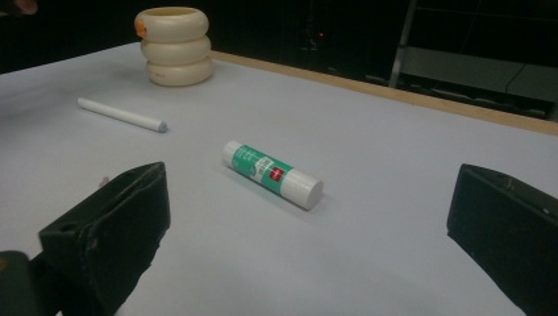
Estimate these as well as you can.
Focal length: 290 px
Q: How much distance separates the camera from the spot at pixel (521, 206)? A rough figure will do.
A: 7 centimeters.
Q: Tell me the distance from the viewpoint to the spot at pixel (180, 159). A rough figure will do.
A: 28 centimeters.
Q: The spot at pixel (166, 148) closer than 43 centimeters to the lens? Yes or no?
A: Yes.
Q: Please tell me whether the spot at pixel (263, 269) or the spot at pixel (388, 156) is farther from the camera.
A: The spot at pixel (388, 156).
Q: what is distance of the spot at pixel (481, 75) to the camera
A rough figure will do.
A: 143 centimeters.
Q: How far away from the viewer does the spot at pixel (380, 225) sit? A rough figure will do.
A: 22 centimeters.
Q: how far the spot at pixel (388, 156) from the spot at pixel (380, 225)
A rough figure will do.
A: 10 centimeters.
